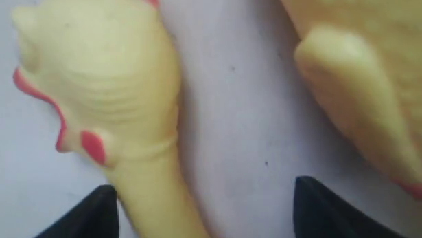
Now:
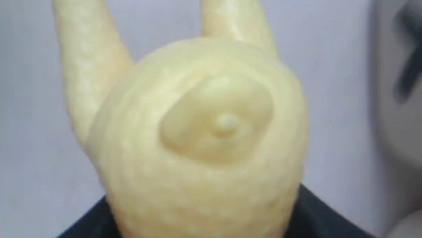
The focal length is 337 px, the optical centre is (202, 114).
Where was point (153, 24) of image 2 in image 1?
out of view
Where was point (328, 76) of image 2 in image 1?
out of view
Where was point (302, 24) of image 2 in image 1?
out of view
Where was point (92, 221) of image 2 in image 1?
on the gripper
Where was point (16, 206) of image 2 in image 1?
out of view
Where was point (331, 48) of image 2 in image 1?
out of view
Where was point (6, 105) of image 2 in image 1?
out of view
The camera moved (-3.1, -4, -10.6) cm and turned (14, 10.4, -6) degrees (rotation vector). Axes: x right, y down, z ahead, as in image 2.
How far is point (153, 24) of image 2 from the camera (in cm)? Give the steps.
In image 1: out of view, so can't triangulate
Estimated depth ≈ 23.3 cm
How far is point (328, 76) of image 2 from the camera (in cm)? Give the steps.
In image 1: out of view, so can't triangulate
Estimated depth ≈ 24.5 cm
